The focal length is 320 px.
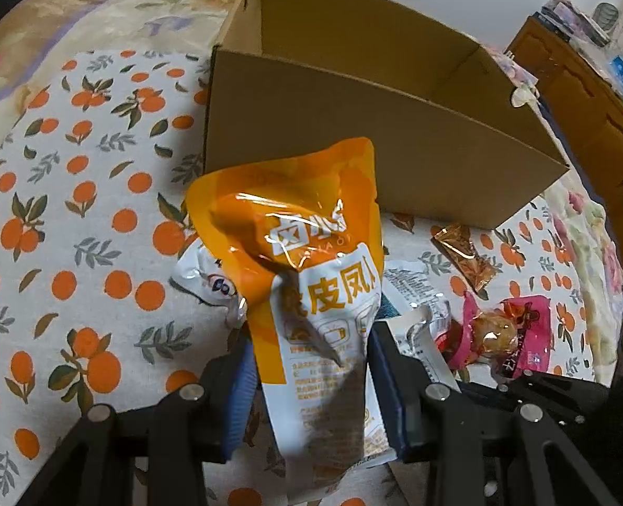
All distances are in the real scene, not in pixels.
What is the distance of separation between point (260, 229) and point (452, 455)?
0.07 metres

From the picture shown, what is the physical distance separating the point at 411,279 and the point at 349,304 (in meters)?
0.15

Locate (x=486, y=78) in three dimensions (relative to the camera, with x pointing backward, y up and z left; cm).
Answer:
(-31.8, 22.0, -22.0)

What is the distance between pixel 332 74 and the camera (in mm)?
152

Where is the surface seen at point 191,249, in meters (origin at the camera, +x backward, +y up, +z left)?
(-0.200, 0.002, 0.078)

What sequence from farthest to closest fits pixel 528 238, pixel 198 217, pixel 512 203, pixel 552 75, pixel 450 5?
pixel 450 5 > pixel 552 75 > pixel 528 238 > pixel 512 203 > pixel 198 217

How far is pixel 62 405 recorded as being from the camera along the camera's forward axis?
5.41 inches

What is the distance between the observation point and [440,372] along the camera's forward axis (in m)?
0.18

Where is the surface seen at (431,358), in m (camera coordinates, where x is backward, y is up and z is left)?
(-0.180, -0.065, -0.073)

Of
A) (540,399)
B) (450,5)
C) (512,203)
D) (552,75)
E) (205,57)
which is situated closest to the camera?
(540,399)

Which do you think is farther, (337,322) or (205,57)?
(205,57)

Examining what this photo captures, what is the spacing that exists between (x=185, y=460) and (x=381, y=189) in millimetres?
235

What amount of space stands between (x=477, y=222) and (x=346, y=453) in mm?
278

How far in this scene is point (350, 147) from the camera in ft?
0.34

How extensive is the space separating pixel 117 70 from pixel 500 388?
47.0 cm

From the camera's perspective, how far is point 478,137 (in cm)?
19.2

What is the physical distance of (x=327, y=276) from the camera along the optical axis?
95 millimetres

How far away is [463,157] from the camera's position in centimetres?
21.3

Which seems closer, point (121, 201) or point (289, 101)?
point (289, 101)

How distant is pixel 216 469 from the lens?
0.504ft

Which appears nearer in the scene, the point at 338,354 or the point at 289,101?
the point at 338,354

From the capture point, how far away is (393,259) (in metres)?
0.26

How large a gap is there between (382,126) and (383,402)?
16.1 centimetres
